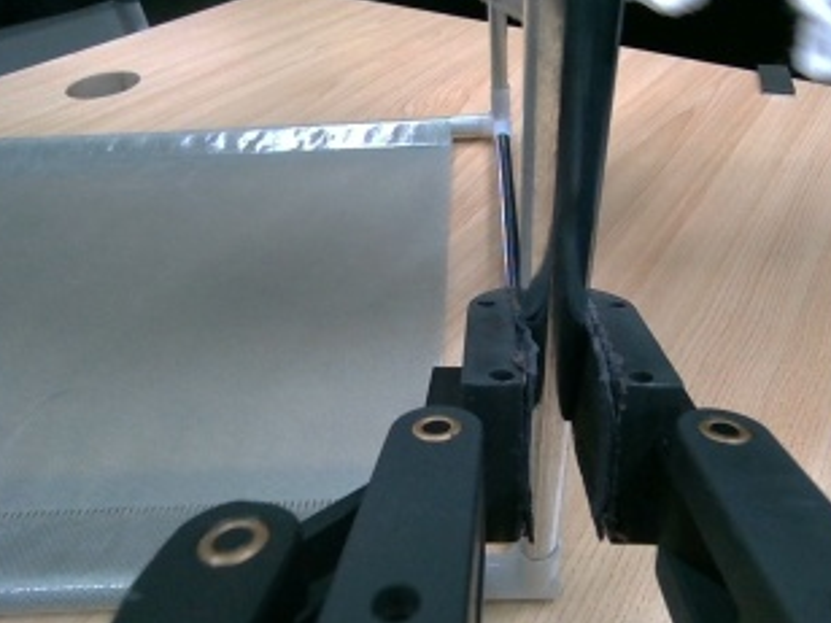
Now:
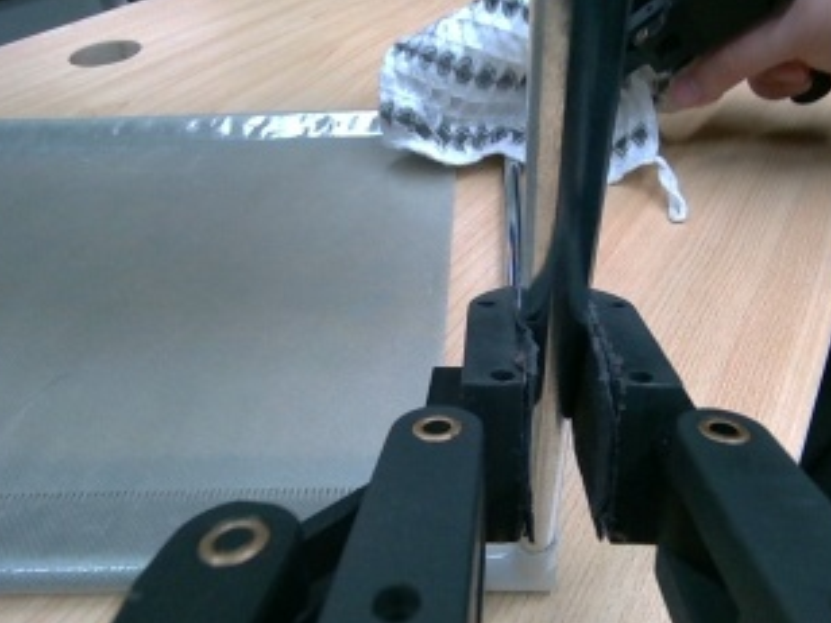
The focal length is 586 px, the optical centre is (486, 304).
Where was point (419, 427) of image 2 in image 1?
on the gripper
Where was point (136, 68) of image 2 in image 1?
[135, 100]
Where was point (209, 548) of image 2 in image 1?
on the gripper
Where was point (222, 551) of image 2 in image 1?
on the gripper
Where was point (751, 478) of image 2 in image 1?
on the gripper
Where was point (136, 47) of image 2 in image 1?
[135, 78]
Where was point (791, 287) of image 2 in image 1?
[819, 356]
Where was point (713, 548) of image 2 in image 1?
on the gripper
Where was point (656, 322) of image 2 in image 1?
hidden
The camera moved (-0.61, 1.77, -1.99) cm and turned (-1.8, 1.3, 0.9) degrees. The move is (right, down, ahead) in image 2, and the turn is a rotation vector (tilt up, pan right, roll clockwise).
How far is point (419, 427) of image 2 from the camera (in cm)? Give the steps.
In image 1: it moves with the camera, so can't triangulate
Depth by eye ~ 7.2 cm
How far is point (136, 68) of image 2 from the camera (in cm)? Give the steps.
In image 1: (135, 100)
Lens distortion: small
With the camera's turn undone = (135, 100) rotated by (1.8, -1.3, -0.9) degrees = (109, 82)
Parallax in x = 109 - 136 = -27 px
Pixels from centre = 109 - 486 = -377 px
Depth = (focal length * move right - pixels from centre * move ahead) / parallax = (586 * (-0.61) - (-377) * (-1.99)) / (-27) = (-357.46 - 750.23) / (-27) = -1107.69 / (-27) = 41.0 cm
